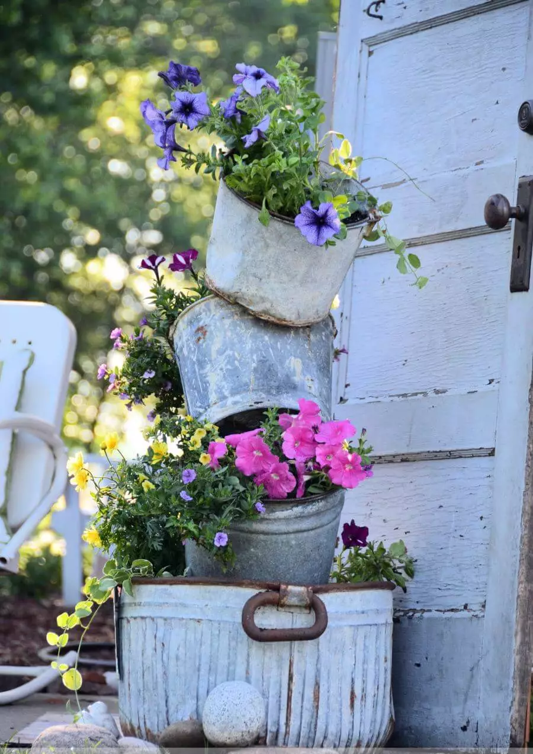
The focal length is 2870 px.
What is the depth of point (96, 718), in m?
4.898
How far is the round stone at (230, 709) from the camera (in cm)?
468.2
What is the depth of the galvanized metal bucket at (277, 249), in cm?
489.6
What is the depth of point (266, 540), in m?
4.822
